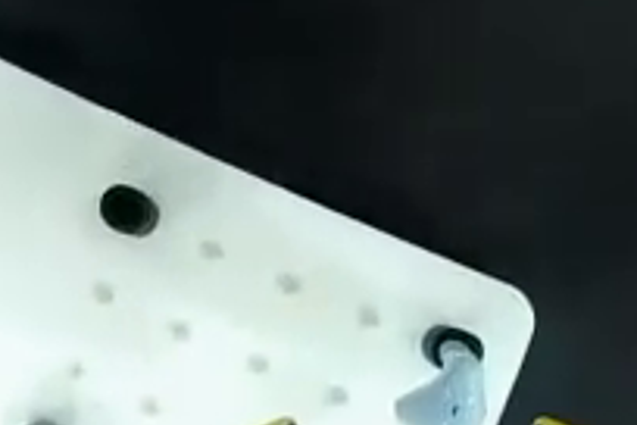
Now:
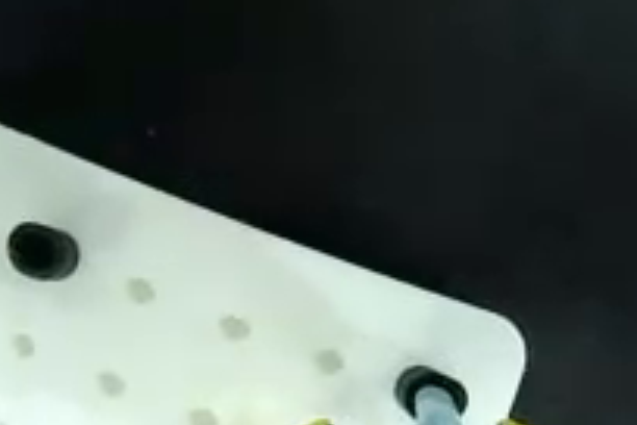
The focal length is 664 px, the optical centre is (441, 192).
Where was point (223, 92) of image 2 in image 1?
[289, 86]
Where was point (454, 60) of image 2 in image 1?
[486, 70]
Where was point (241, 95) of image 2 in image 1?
[305, 89]
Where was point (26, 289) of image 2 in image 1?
[110, 243]
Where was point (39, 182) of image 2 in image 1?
[126, 153]
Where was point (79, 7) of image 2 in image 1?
[164, 6]
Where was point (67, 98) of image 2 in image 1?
[152, 83]
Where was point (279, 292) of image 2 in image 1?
[330, 255]
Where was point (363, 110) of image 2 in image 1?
[407, 108]
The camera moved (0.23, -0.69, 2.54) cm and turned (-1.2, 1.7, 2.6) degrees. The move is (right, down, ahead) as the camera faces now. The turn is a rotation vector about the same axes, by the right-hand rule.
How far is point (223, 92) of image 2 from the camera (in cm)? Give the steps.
Same point in image 1: (289, 86)
Lens distortion: too large to triangulate
Estimated depth ≈ 13.4 cm
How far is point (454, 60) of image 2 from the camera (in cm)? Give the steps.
Same point in image 1: (486, 70)
Lens distortion: small
Without the rotation = (486, 70) rotated by (1.2, -1.7, -2.6) degrees = (460, 54)
Disparity in x = 460 − 454 = 6 px, too small to triangulate
Estimated depth ≈ 14.9 cm
